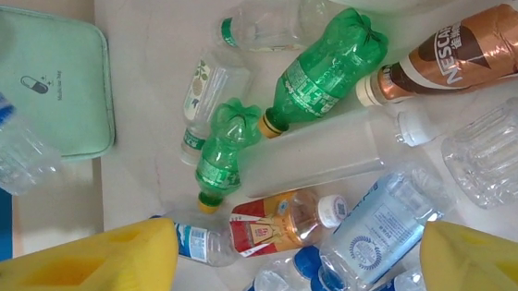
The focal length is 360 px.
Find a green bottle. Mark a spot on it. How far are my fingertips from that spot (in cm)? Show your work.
Where the fingertips would meet: pixel (299, 237), depth ~ 9.4 cm
Green bottle: pixel (350, 49), depth ~ 32.5 cm
Ahead = object depth - fingertip depth = 32.5 - 9.4 = 23.1 cm
Right of the fingertips ~ 4.9 cm
Down from the fingertips ~ -8.5 cm
Distance = sqrt(ahead**2 + right**2 + down**2) = sqrt(23.1**2 + 4.9**2 + (-8.5)**2) = 25.1 cm
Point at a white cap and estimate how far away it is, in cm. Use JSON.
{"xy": [331, 208], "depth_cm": 34.5}
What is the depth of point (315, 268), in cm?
36.6
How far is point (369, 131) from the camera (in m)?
0.31
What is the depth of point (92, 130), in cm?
64.5
